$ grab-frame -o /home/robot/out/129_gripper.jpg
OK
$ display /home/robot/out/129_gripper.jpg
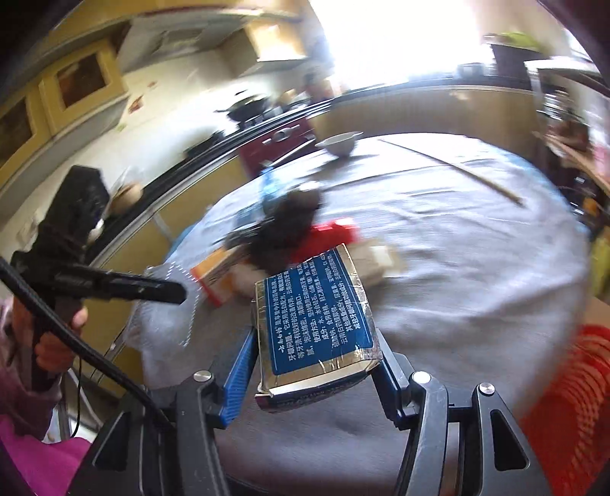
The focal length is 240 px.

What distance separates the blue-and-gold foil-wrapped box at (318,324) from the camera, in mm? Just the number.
99
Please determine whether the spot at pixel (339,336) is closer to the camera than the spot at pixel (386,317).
Yes
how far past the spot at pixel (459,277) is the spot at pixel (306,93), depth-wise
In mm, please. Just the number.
1473
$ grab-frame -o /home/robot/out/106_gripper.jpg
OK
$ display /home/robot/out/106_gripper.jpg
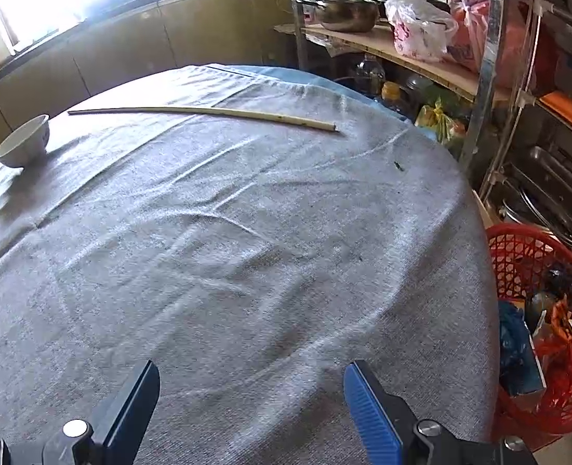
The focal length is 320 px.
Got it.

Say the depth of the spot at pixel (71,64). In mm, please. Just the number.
1039
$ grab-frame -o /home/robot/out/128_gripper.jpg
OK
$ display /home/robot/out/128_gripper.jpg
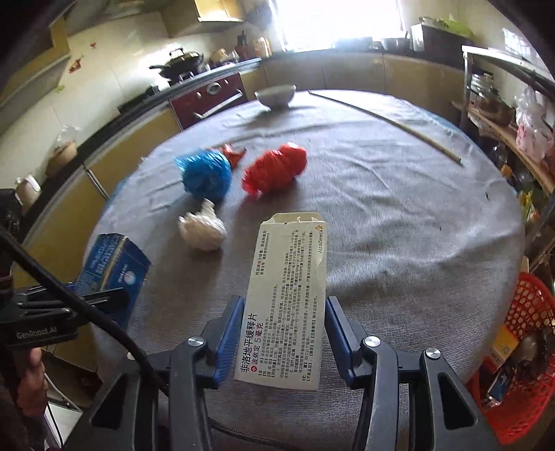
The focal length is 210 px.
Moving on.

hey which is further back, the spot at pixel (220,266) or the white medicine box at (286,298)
spot at pixel (220,266)
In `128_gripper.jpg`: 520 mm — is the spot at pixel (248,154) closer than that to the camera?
Yes
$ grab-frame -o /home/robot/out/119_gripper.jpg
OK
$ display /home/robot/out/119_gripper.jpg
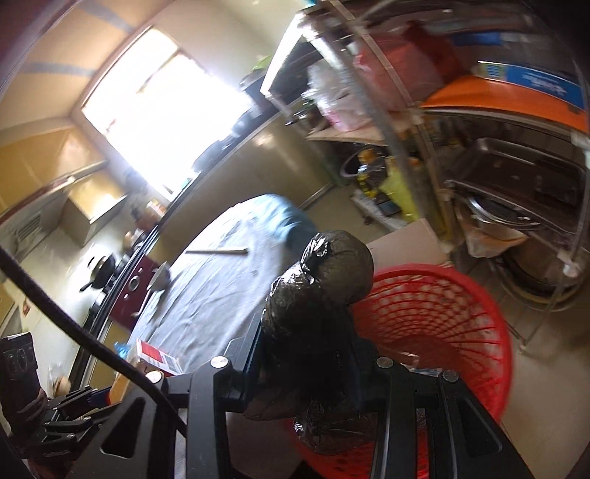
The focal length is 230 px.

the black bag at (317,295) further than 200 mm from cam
No
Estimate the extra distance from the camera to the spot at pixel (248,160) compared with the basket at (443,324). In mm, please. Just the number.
1211
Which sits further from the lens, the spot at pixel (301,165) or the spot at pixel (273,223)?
spot at pixel (301,165)
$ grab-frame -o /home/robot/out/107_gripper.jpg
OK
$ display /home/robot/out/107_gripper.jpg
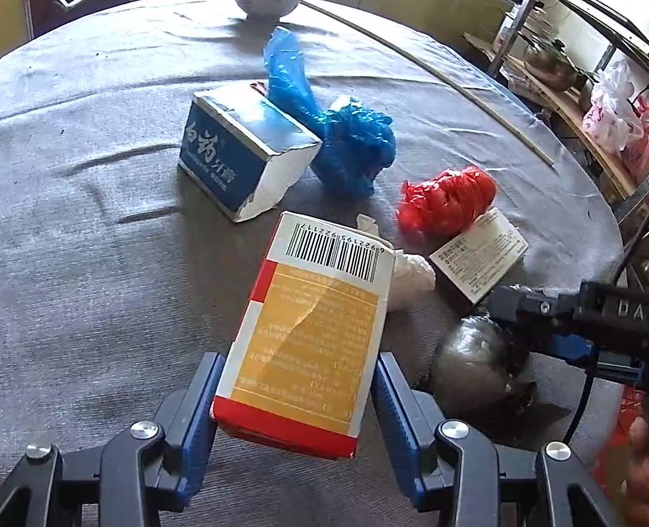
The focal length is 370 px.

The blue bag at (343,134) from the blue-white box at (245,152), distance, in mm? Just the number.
65
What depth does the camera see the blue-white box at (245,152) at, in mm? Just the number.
209
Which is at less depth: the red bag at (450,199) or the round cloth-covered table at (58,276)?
round cloth-covered table
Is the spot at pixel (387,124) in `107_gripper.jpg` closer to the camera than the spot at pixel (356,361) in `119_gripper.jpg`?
No
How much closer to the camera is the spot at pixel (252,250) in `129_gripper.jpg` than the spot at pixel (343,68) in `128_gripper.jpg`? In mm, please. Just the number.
761
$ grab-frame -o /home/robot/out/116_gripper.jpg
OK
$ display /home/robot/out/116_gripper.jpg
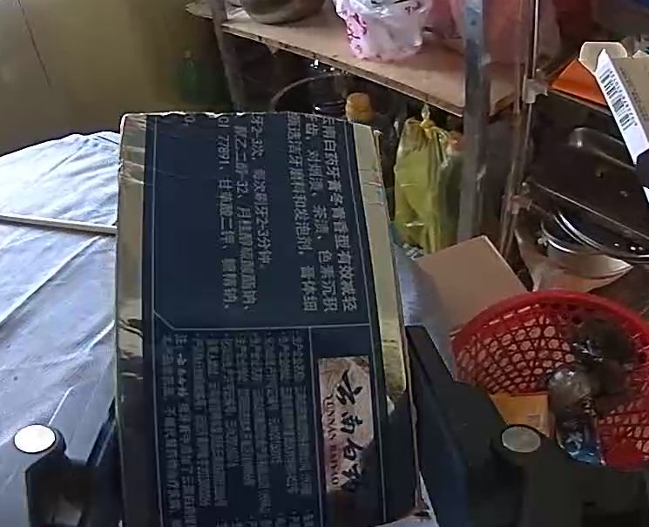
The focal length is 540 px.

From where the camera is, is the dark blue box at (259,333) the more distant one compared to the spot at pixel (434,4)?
No
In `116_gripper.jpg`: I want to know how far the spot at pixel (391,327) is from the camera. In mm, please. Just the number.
103
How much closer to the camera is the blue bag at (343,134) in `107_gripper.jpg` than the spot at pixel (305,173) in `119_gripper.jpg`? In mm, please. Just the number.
1344
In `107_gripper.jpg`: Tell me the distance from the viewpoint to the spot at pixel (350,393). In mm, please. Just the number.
104
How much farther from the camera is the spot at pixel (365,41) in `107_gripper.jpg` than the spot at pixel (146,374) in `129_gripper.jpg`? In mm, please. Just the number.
262
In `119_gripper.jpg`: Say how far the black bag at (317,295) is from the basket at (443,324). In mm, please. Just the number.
253
